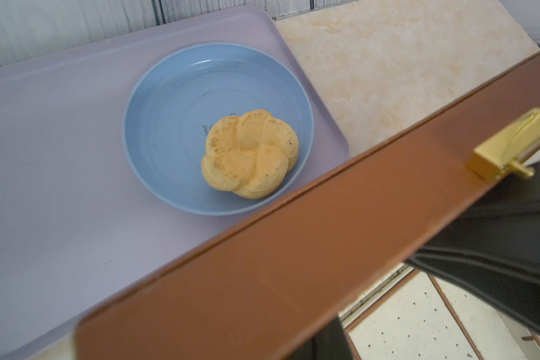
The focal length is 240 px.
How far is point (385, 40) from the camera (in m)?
0.388
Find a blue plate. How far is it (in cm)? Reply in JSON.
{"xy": [213, 81], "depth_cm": 29.3}
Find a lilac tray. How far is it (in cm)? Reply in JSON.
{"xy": [60, 227], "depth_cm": 21.9}
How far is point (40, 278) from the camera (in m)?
0.205
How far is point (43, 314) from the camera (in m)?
0.197
